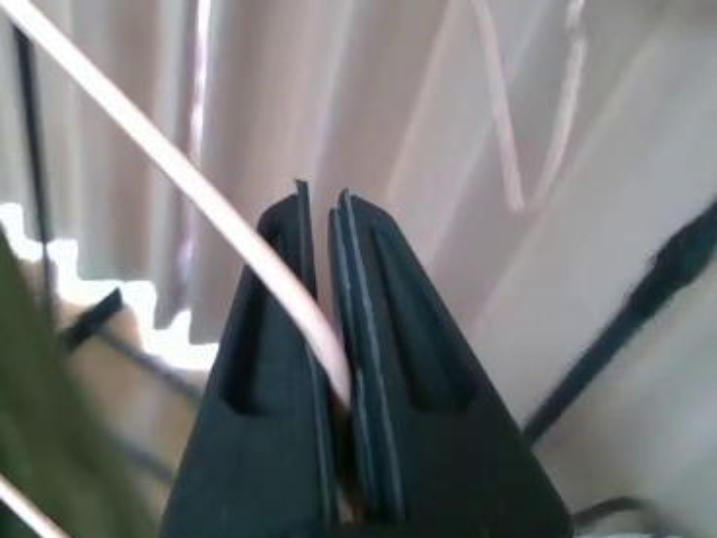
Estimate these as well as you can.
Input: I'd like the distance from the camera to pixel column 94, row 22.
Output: The distance between the camera and pixel column 94, row 22 comes out to 77.2 centimetres.
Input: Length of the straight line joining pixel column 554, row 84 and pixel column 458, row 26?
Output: The real-world distance between pixel column 554, row 84 and pixel column 458, row 26 is approximately 11.5 centimetres.
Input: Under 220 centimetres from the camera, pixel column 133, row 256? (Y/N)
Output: Y
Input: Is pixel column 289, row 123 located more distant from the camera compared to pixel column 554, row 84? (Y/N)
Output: Y
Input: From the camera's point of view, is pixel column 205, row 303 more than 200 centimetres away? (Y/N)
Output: N
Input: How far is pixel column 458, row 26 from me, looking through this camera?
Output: Along the camera's viewing axis, pixel column 458, row 26 is 67.4 centimetres out.
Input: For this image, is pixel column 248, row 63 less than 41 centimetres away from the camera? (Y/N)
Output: N
